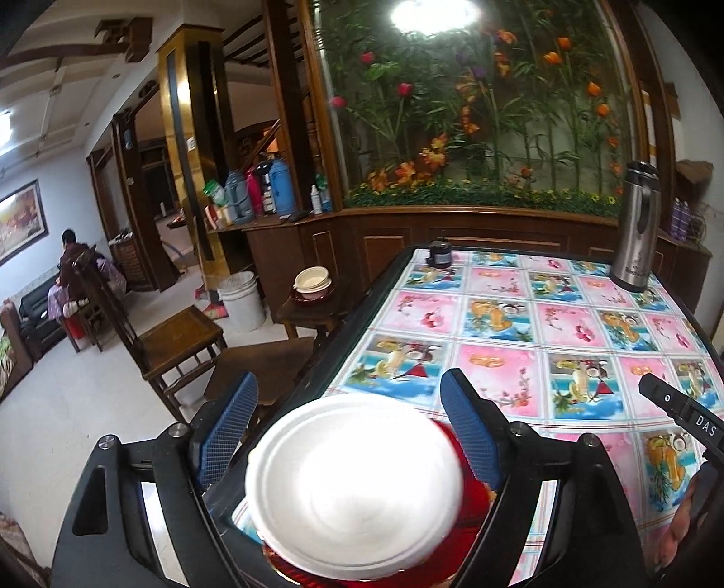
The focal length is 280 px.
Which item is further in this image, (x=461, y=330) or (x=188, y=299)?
(x=188, y=299)

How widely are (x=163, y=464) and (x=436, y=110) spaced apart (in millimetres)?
1514

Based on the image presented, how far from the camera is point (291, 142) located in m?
1.443

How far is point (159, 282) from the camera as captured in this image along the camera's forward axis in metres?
3.098

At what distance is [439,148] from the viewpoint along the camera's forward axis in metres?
1.197

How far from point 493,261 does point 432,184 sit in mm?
840

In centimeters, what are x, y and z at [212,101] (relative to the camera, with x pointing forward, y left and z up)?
(162.9, 108.1, 155.1)

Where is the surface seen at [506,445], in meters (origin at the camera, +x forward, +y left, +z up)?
(0.062, -0.045, -0.042)

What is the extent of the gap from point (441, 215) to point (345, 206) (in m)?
0.552

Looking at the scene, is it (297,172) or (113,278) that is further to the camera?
(113,278)

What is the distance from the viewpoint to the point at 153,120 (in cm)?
251.3

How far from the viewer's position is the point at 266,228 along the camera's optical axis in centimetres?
159.3

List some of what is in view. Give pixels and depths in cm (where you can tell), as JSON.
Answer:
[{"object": "steel thermos", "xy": [633, 230]}, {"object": "red plate", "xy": [470, 511], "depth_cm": 18.2}, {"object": "small dark jar", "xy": [440, 253], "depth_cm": 64.7}, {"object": "white plate", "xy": [353, 488], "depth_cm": 18.7}, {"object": "white bucket", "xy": [242, 301], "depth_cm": 185.0}]

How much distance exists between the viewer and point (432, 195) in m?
1.337

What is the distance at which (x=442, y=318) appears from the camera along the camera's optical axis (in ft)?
1.577

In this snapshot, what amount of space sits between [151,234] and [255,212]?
223.3cm

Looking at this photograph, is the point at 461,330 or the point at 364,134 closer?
the point at 461,330

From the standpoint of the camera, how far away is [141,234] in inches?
109.34
